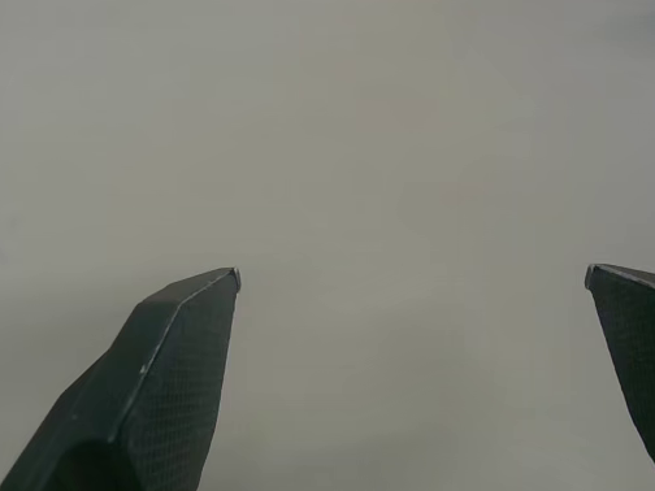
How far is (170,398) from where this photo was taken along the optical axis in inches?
2.66

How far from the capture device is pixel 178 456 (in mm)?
69

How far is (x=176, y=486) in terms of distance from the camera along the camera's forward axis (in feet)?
0.22

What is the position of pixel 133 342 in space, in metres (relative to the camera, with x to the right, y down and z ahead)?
(-0.025, 0.013, 0.068)

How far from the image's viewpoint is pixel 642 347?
79mm

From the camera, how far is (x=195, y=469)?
0.07 meters

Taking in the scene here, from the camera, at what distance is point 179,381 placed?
70 mm

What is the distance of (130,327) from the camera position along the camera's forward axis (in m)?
0.07

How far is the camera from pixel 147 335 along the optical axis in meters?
0.07

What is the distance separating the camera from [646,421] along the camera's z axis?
0.08m

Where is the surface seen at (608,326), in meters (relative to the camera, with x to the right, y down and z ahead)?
(0.051, 0.015, 0.090)

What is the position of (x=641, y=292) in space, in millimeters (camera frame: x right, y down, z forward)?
(51, 8, 80)
